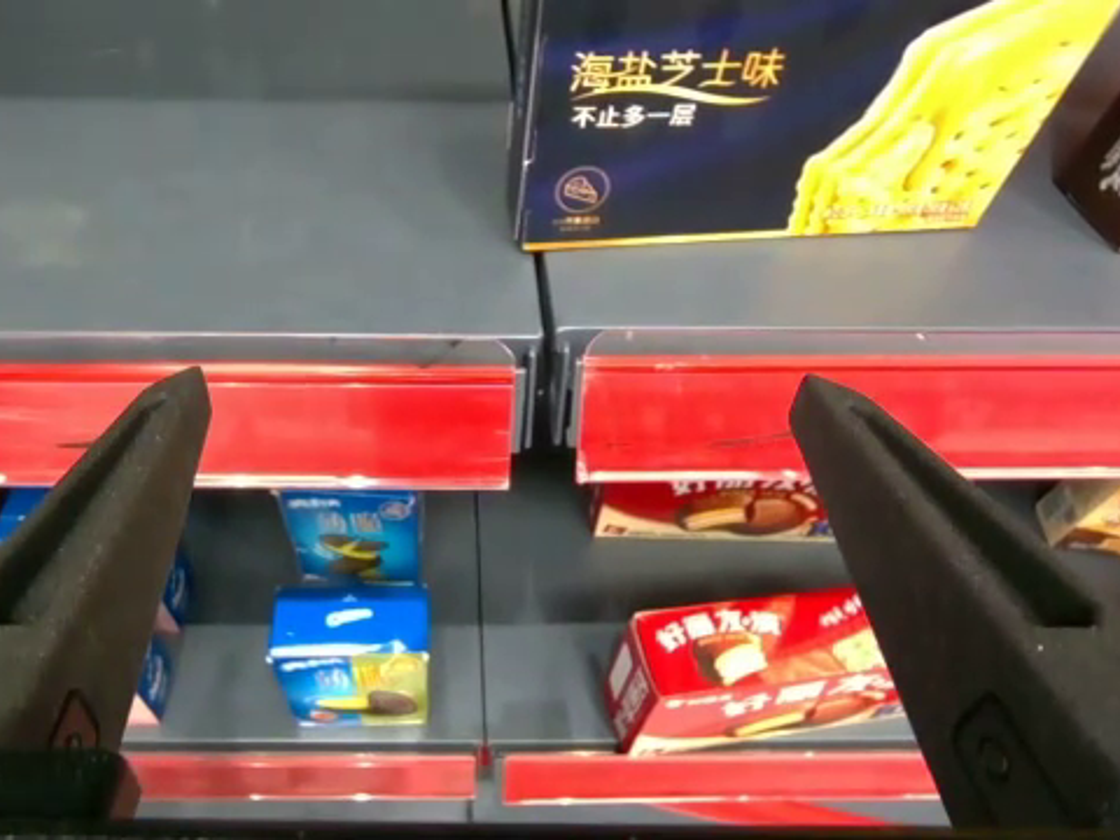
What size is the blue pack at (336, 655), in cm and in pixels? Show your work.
True span ≈ 9.5 cm
Edge pixels: (269, 655), (428, 655)
Span in pixels = 428 − 269 = 159 px
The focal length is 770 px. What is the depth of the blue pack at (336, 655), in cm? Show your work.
Depth = focal length × true span / span in pixels = 770 × 9.5 / 159 = 46.0 cm
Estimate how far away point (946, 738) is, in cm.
8.7
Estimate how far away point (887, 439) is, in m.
0.107
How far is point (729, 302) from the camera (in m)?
0.229
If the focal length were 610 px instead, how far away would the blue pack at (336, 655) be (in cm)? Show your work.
Depth = focal length × true span / span in pixels = 610 × 9.5 / 159 = 36.4 cm
